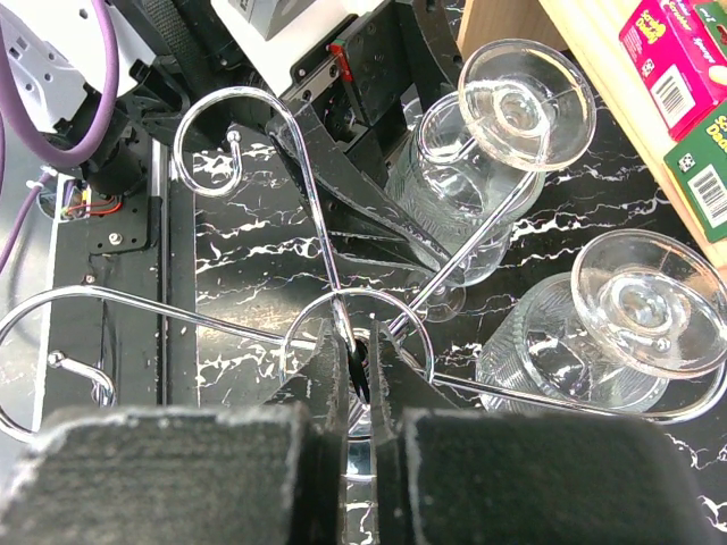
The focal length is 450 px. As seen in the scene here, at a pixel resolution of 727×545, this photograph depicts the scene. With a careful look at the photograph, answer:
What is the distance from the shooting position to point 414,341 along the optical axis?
488 millimetres

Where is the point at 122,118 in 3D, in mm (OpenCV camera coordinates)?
(-252, -162, 451)

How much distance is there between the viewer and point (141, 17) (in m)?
0.231

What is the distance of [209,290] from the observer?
0.511 meters

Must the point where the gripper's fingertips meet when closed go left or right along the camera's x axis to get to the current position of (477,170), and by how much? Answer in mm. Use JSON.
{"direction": "right", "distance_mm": 47}

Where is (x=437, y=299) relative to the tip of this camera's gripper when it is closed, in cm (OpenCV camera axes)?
(8.1, 0.5, 35.8)

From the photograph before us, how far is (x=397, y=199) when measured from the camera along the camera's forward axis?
235 mm

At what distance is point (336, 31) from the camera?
216 mm

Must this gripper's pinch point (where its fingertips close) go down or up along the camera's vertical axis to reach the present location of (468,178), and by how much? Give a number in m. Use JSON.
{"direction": "up", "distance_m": 0.061}

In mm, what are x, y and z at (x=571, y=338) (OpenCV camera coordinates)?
(83, 25, 180)

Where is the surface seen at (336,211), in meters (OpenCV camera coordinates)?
(-0.016, -0.034, 0.234)

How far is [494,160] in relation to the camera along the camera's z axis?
0.179 metres

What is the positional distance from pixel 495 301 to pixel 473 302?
0.026 m

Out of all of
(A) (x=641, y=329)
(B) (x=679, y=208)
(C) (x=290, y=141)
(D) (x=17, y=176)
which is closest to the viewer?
(A) (x=641, y=329)

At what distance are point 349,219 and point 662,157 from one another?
245 mm

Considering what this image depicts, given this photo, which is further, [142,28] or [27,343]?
[27,343]

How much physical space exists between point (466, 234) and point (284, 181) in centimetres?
39.2

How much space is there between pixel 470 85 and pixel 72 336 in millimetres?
505

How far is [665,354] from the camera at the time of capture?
5.69 inches

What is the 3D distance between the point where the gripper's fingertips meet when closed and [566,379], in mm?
96

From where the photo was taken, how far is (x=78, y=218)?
53.6 cm

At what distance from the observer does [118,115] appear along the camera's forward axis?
1.452 feet

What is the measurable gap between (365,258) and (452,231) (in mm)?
63

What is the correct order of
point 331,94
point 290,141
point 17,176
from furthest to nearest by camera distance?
point 17,176 → point 331,94 → point 290,141

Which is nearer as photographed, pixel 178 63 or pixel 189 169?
pixel 178 63

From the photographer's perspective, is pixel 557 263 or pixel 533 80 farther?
pixel 557 263

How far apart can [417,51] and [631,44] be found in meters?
0.214
